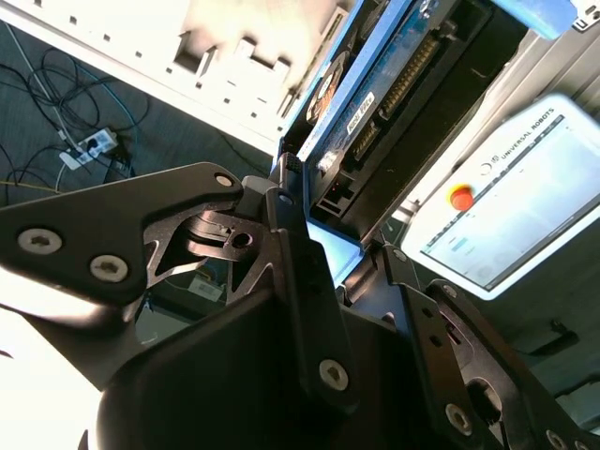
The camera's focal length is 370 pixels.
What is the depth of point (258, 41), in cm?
44.3
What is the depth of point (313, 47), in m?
0.446
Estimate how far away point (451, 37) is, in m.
0.105
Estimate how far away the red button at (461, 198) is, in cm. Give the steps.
Physical span: about 3.2 cm
Endpoints: (461, 187), (461, 210)
Span in pixels = 210 - 187 = 23 px
Depth = focal length * physical span / span in pixels = 370 * 3.2 / 23 = 51.5 cm
